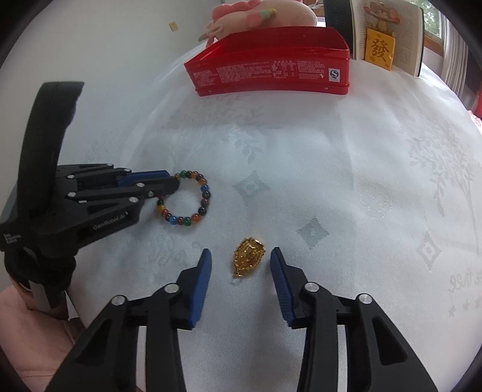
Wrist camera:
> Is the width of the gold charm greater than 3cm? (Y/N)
N.
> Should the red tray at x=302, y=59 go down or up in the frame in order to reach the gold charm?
Down.
